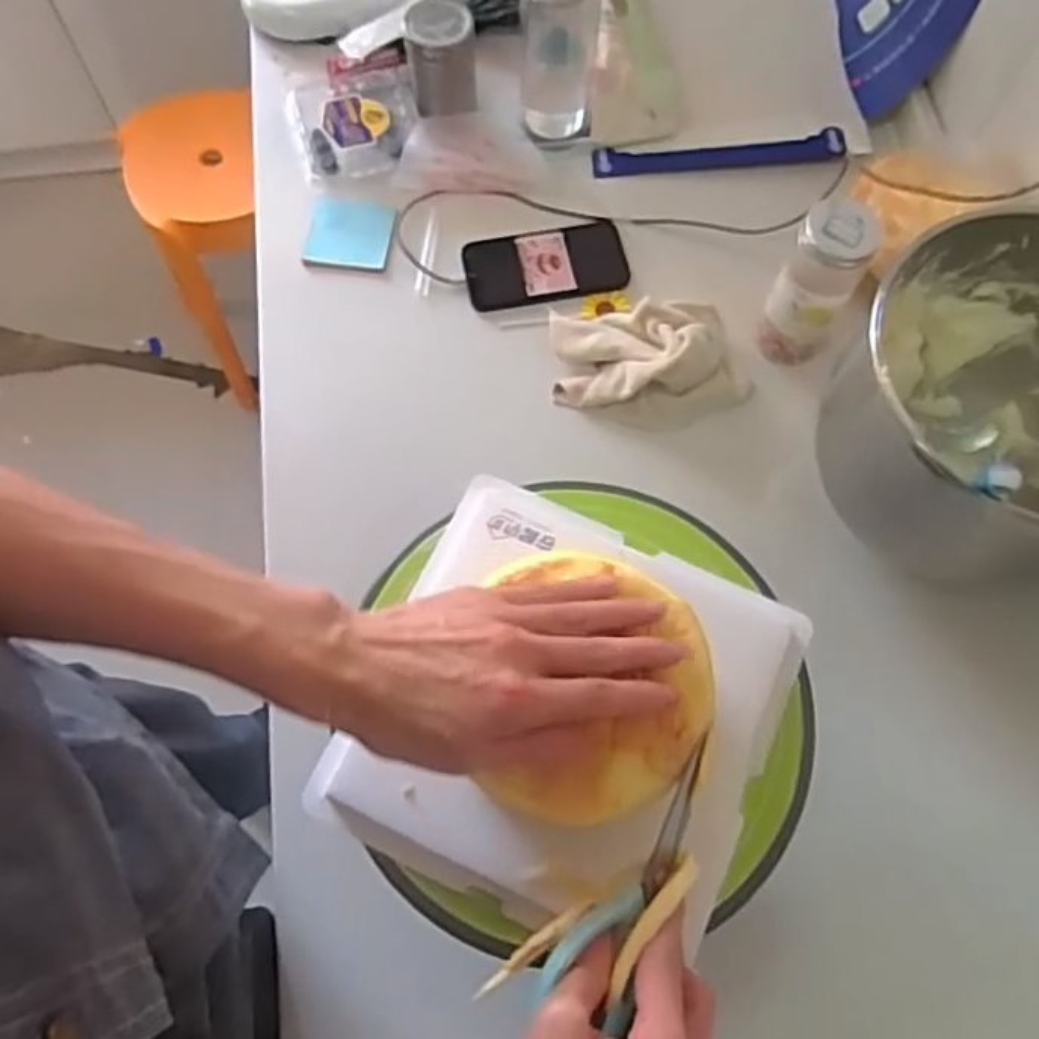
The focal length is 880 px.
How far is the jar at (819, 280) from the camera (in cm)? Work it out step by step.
Edges: (857, 199), (775, 363)
Real size ≈ 15.0 cm
Apparent size = √((857 - 775)² + (363 - 199)²) = 183 px
Depth = focal length × real size / apparent size = 880 × 15.0 / 183 = 72.1 cm
